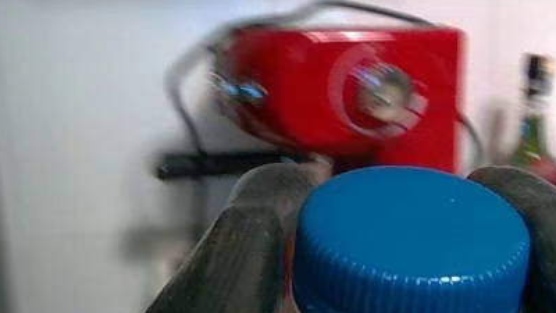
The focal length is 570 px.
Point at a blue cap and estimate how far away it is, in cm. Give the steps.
Position in the image: (413, 255)
Edges: (295, 253), (523, 282)
Size in the image = sqrt((523 - 295)^2 + (282 - 253)^2) = 230 px
Actual size ≈ 2.7 cm
Depth = focal length * actual size / size in the image = 570 * 2.7 / 230 = 6.7 cm
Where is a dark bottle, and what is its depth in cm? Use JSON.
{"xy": [533, 156], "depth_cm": 64.7}
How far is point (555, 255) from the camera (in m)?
0.068
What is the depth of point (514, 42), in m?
0.740
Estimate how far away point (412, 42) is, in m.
0.458
